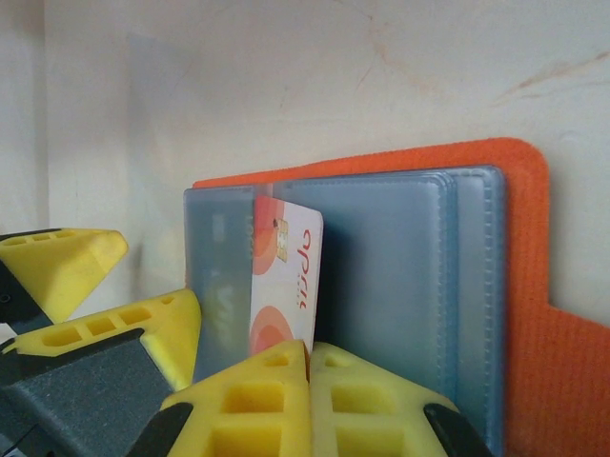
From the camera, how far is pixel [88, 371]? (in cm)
11.2
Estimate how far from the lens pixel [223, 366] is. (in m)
0.146
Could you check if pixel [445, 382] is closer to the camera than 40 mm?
No.
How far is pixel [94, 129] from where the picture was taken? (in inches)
12.8
